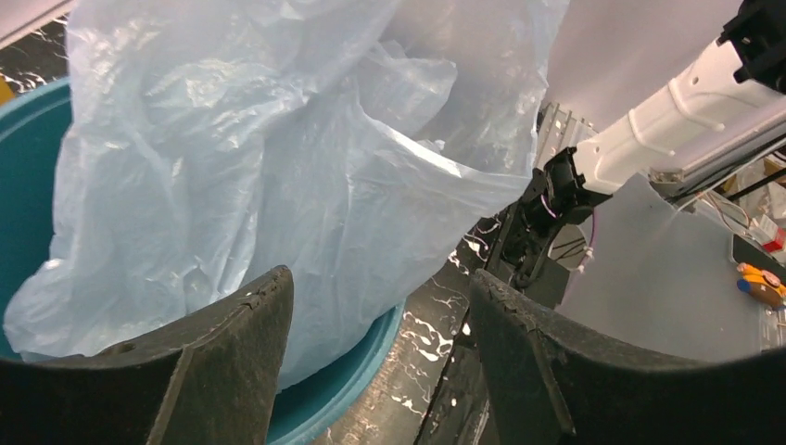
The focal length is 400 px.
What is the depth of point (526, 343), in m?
0.088
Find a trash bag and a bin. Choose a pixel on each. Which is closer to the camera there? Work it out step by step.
Trash bag: at (244, 162), depth ~ 18.1 cm
Bin: at (312, 403), depth ~ 21.5 cm
Depths: 18.1 < 21.5
Closer to the camera: trash bag
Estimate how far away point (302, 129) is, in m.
0.192
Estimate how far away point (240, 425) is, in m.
0.095
